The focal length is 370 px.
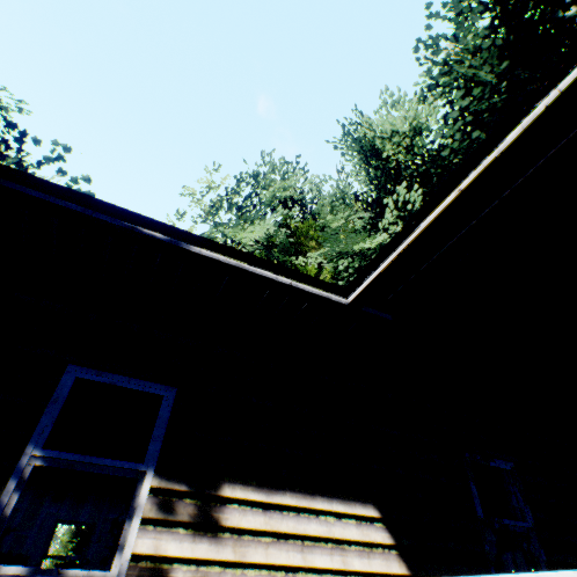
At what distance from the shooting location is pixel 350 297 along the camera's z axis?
404cm

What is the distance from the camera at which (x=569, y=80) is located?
2.16 metres

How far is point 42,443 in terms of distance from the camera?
3.33m

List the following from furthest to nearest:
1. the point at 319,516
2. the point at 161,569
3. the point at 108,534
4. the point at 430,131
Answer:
the point at 430,131
the point at 108,534
the point at 319,516
the point at 161,569

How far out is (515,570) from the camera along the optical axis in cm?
1154

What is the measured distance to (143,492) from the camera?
135 inches

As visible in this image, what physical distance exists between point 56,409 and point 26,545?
1003 centimetres

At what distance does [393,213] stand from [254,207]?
12.7 meters

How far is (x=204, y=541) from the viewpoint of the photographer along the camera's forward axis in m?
3.42

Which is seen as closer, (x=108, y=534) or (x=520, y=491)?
(x=520, y=491)

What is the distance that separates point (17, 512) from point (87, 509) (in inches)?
64.4

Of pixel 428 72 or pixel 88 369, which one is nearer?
pixel 88 369

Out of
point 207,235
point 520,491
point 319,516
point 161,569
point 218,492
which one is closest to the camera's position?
point 161,569

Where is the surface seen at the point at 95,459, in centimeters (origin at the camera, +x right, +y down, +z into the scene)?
(-165, 145, 342)

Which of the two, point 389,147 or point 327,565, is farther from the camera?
point 389,147

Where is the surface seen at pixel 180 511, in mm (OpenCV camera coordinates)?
(-939, 1944, 3469)

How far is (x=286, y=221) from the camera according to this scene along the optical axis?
58.5 feet

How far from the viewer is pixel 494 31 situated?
1099 centimetres

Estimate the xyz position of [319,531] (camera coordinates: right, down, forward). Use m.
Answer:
(0.33, 2.40, 3.85)

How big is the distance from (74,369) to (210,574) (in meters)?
2.18

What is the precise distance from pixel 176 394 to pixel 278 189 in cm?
1873

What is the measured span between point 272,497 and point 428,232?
2992 mm

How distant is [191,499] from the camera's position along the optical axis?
3.55 metres
